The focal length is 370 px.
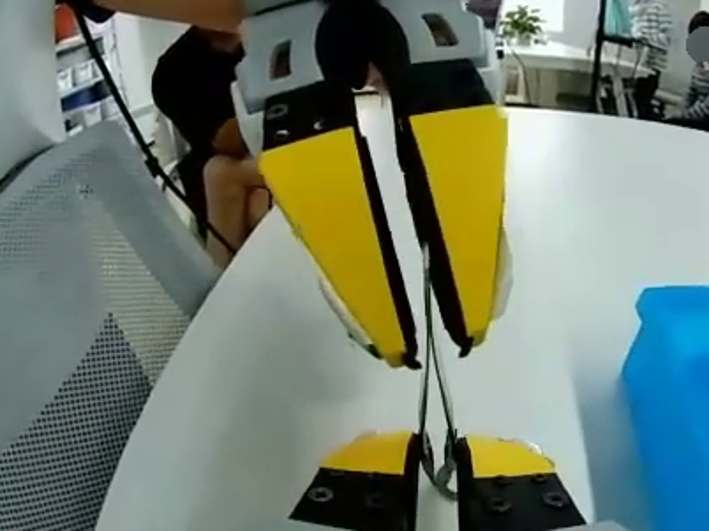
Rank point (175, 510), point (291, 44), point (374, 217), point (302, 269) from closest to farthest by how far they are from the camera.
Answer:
1. point (374, 217)
2. point (291, 44)
3. point (175, 510)
4. point (302, 269)

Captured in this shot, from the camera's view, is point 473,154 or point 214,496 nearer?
point 473,154

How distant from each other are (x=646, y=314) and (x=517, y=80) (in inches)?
144.10

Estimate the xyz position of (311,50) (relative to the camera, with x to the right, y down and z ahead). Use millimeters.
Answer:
(-16, -61, 95)

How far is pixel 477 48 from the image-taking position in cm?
8.5

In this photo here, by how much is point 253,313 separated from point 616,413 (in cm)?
22.5

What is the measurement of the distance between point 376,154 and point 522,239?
0.25 metres

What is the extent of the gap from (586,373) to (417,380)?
9.0 cm

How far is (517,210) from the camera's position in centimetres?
29.8

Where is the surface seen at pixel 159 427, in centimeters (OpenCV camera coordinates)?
(-11.8, 9.0, 18.0)

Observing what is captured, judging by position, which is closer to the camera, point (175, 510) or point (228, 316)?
point (175, 510)

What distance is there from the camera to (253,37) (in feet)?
0.34

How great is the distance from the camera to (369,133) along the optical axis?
0.54m

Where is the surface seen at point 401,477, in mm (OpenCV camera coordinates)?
(9, 51, 80)

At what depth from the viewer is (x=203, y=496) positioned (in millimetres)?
145

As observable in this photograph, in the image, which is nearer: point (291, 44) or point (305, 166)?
point (305, 166)

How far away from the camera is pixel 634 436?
0.12 meters

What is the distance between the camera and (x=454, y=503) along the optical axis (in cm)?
12.6

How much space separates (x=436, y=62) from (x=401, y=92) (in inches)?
0.58

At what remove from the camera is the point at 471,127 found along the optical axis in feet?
0.23

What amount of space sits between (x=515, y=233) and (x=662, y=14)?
6.603 feet

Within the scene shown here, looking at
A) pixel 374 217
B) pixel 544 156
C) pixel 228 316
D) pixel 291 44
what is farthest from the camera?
pixel 544 156

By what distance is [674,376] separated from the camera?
0.320 feet
